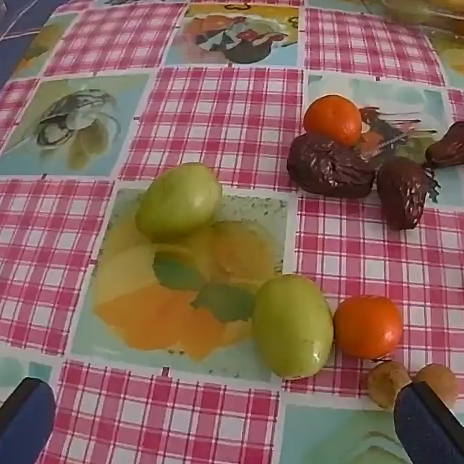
Is pulling the green fruit located at column 293, row 320 to the right in the photo a way to move it away from the small brown round fruit located at column 389, row 377?

no

If the small brown round fruit located at column 389, row 377 had been mistakenly moved to exactly where the green fruit located at column 293, row 320 is, which way would it need to go back in the image, left or right?

right

